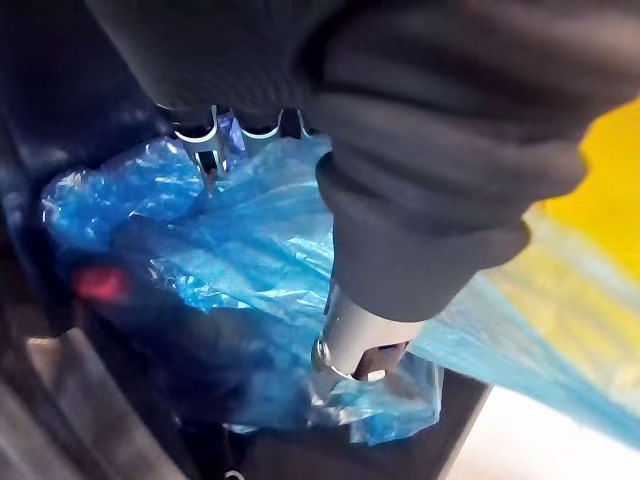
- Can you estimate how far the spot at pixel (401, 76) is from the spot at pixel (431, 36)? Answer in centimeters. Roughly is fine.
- That's roughly 1 centimeter.
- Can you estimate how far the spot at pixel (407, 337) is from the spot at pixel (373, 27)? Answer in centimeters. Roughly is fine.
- That's roughly 8 centimeters.
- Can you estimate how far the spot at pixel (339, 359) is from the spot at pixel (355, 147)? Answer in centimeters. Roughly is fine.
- That's roughly 7 centimeters.
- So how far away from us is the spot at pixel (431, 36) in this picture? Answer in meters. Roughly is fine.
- About 0.06 meters from the camera.
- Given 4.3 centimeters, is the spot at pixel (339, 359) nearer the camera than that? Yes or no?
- No
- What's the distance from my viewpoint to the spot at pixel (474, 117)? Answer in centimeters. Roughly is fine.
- Somewhere near 6 centimeters.
